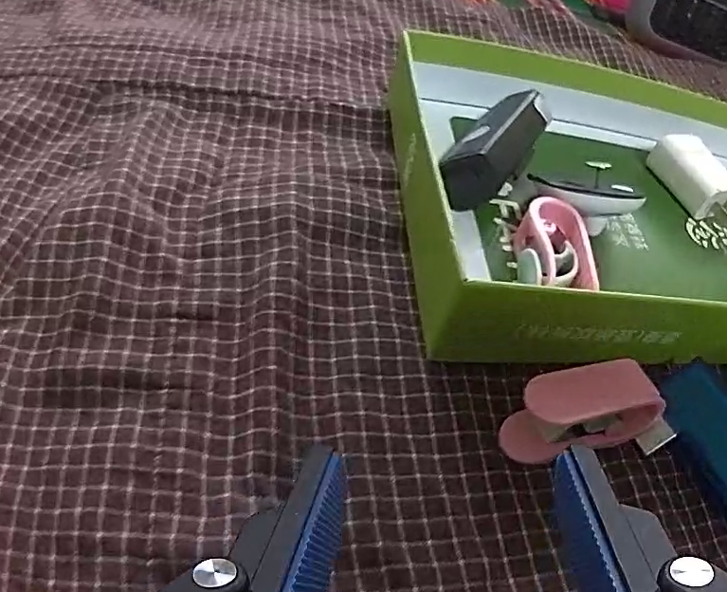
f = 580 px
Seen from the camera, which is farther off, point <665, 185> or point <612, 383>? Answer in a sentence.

Depth comparison of point <665, 185> and point <612, 383>: the farther is point <665, 185>.

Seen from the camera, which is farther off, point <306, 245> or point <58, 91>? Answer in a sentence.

Depth comparison of point <306, 245> and point <58, 91>: the farther is point <58, 91>.

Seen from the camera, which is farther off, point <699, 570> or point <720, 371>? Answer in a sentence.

Depth comparison of point <699, 570> and point <720, 371>: the farther is point <720, 371>.

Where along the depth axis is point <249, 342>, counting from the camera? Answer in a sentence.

From the lens, point <249, 342> is about 6.6 in away.

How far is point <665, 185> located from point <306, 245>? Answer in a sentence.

In the real scene, point <665, 185> and point <306, 245> are separated by 6.9 in, point to point.

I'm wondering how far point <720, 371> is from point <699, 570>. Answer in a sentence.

The distance separating point <699, 570> and point <720, 371> is roughly 5.7 in.

